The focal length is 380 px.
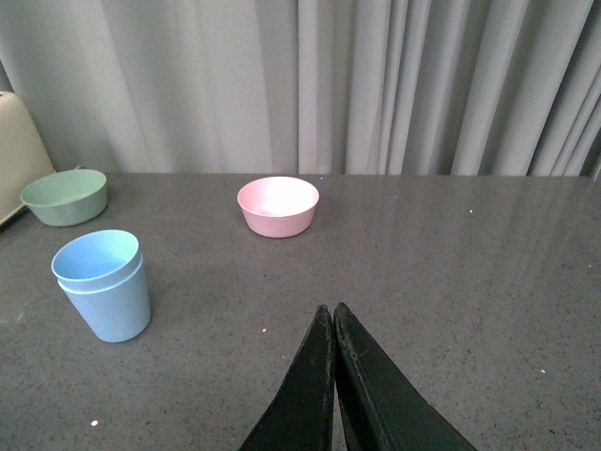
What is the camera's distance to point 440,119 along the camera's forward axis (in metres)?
0.671

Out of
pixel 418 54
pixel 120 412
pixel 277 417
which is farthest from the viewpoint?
pixel 418 54

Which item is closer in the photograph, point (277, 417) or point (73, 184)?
point (277, 417)

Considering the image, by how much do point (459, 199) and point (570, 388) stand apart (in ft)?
1.200

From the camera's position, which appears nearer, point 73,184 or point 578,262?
point 578,262

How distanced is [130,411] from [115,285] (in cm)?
11.0

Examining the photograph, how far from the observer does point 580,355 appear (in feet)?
1.220

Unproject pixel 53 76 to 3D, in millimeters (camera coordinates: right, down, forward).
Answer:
(-435, -270, 652)

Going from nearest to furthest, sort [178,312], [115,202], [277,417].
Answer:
[277,417] < [178,312] < [115,202]

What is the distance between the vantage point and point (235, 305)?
0.427 m

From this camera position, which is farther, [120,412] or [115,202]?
[115,202]

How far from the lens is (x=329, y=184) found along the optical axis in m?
0.690

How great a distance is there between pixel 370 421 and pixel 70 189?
2.315 feet

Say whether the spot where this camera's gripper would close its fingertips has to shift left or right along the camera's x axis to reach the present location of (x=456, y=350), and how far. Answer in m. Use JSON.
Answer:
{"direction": "right", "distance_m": 0.150}

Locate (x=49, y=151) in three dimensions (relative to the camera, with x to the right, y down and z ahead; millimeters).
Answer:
(-482, -150, 710)

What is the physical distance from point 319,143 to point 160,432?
20.57 inches

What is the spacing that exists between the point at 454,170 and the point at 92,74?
2.246 feet

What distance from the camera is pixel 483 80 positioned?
24.53 inches

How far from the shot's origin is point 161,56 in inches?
24.60

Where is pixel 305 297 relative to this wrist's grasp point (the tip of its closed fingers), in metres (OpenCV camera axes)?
(-0.002, 0.057, 0.339)

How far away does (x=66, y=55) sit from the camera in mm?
630

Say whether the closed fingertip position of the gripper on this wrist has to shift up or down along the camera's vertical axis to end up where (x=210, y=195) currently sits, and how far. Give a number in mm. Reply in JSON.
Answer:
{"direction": "up", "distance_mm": 82}

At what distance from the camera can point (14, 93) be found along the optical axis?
646 mm

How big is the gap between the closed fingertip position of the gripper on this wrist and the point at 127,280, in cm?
29.9

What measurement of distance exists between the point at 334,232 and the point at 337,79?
0.269m

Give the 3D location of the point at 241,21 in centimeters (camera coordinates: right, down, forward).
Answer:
(-9.0, -31.9, 56.7)

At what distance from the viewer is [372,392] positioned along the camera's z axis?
0.220 ft
